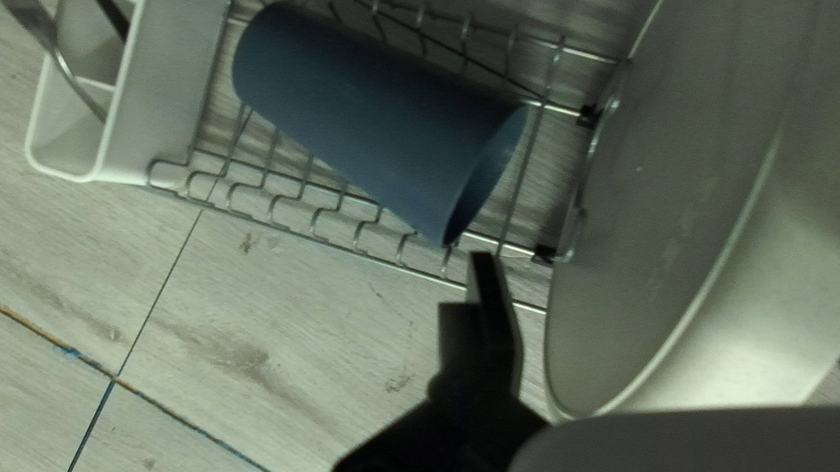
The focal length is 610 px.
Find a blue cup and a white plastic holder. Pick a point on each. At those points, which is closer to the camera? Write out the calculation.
Blue cup: pixel (413, 132), depth ≈ 29.5 cm
White plastic holder: pixel (146, 75), depth ≈ 32.7 cm
Depths: 29.5 < 32.7
Closer: blue cup
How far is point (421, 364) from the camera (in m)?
0.404
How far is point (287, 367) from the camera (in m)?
0.416
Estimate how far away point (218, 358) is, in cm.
42.2
